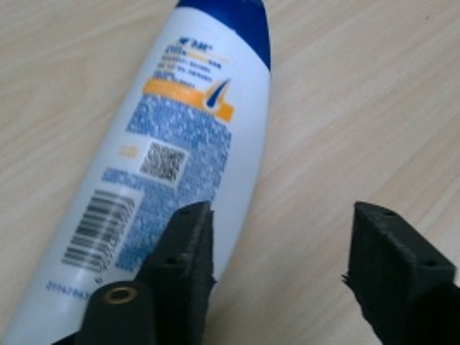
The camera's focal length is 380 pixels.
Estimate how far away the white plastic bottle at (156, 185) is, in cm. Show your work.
True size ≈ 5.9 cm
Endpoints: (97, 155), (240, 229)
Size in the image = √((240 - 97)² + (229 - 155)²) = 161 px
Distance = focal length × true size / size in the image = 380 × 5.9 / 161 = 13.9 cm
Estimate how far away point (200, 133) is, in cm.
13.9
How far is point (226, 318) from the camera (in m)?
0.149
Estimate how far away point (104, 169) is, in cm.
13.1
